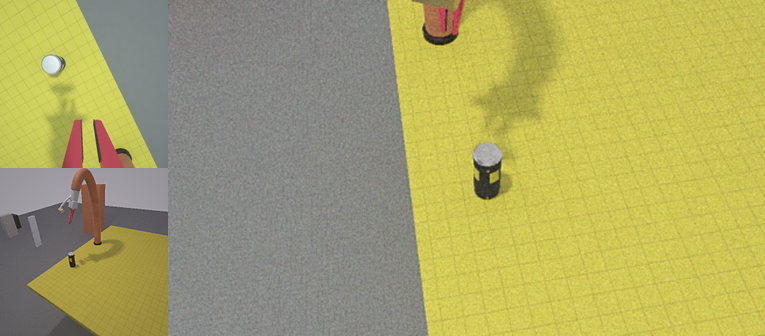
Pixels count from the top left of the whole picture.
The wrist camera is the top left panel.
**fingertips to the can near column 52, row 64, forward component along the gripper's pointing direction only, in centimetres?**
The can near column 52, row 64 is 22.9 centimetres ahead.

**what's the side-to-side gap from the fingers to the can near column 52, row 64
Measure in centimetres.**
Should be 7.3 centimetres left.

